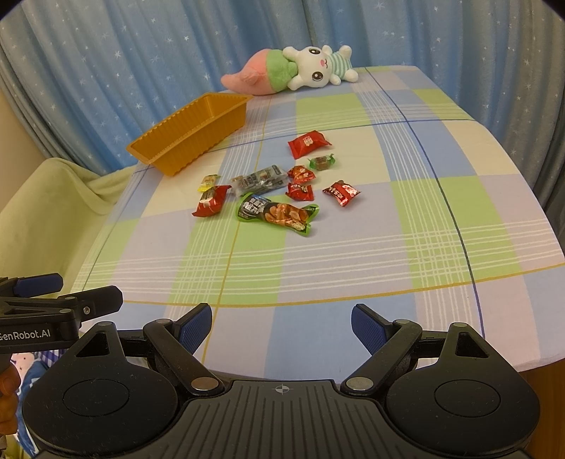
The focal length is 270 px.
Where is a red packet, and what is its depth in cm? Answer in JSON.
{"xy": [310, 141], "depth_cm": 41.8}
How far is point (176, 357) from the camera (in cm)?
6.7
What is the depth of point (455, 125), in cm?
39.3
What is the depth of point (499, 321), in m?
0.193
